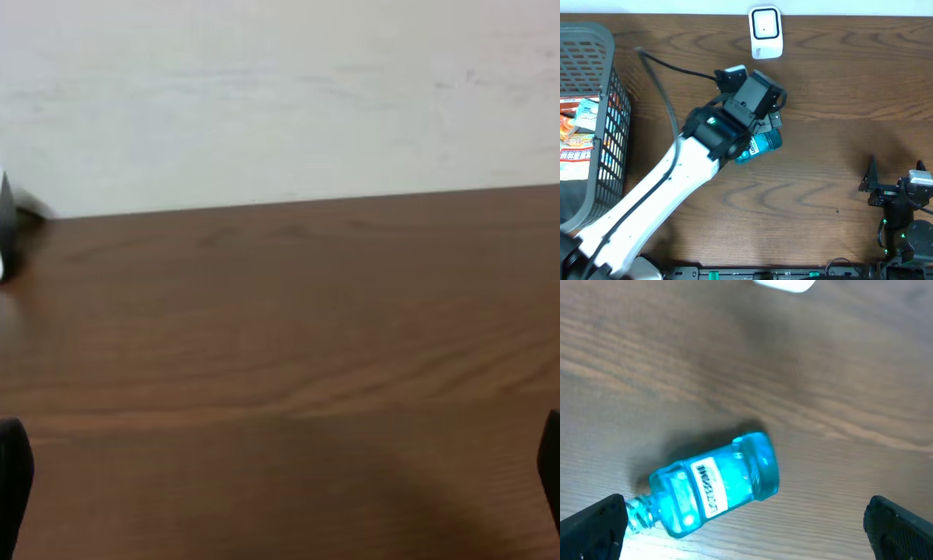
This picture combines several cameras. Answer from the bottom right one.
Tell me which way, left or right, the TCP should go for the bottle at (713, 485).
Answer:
The bottle at (713, 485) lies to the gripper's left.
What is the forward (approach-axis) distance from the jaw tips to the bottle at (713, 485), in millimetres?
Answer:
Along where the gripper points, the separation between its tips and the bottle at (713, 485) is 132 millimetres.
